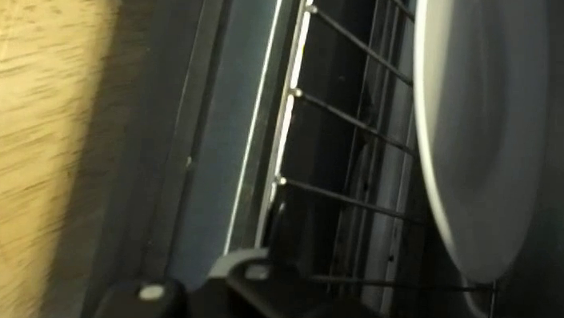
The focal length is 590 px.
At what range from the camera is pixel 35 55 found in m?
0.19

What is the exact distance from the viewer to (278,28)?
20.1 centimetres

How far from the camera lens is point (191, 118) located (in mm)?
197

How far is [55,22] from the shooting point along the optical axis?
0.632 ft

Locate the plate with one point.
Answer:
(486,84)

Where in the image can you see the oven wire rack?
(362, 47)

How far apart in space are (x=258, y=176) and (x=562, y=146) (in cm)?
23.3

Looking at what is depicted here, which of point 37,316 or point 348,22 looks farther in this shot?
point 348,22

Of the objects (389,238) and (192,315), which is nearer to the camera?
(192,315)

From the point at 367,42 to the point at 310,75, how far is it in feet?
0.15

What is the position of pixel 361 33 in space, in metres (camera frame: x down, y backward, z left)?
(-0.062, -0.286, -0.039)

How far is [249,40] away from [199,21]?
0.057ft

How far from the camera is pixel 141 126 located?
18.8cm

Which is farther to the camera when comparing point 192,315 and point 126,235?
point 126,235

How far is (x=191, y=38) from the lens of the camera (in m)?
0.20

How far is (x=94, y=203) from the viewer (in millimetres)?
209

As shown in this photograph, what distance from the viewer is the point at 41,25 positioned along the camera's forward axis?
0.19 meters

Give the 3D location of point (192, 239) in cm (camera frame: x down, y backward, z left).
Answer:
(2.5, -19.3, 2.8)

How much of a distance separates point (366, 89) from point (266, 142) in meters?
0.10
